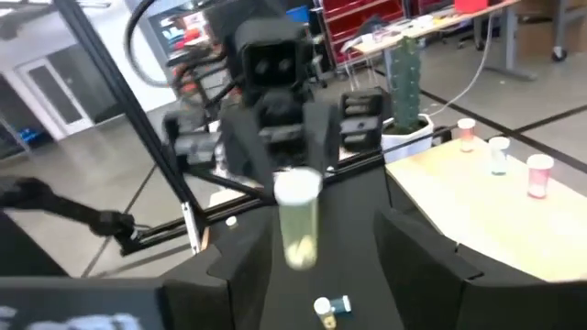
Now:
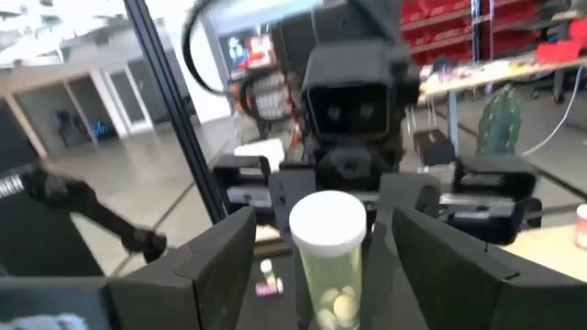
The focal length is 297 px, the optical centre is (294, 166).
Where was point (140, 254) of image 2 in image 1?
[111, 237]
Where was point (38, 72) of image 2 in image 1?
out of view
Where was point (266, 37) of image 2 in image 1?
[200, 13]
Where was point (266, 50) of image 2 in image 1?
[201, 26]
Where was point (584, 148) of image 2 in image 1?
[500, 88]
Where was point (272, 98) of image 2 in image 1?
[215, 77]
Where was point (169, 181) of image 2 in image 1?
[123, 175]
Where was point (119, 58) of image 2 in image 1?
[35, 52]
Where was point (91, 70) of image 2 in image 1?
[4, 69]
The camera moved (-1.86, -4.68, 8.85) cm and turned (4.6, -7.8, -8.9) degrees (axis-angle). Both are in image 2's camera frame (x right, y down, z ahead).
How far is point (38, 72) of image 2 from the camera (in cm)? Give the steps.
Same point in image 1: out of view, so can't triangulate
Depth ≈ 456.1 cm
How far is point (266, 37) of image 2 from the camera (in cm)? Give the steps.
Same point in image 1: (200, 13)
Lens distortion: small
Without the rotation = (200, 13) rotated by (-4.6, 7.8, 8.9) degrees = (267, 37)
Shift in x = 267 − 266 = 1 px, too small to triangulate
Depth ≈ 336.4 cm
